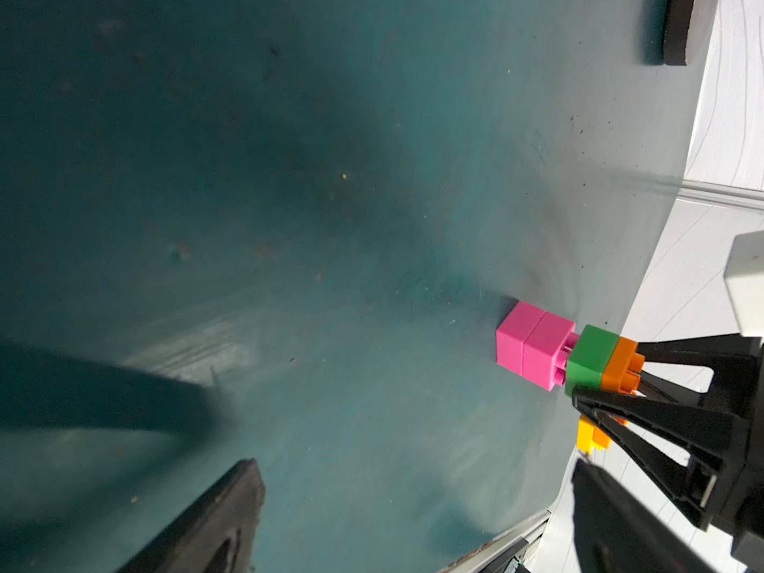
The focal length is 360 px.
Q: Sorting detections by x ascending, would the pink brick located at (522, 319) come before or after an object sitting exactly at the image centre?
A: after
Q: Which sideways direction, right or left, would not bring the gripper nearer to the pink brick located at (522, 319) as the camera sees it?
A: left
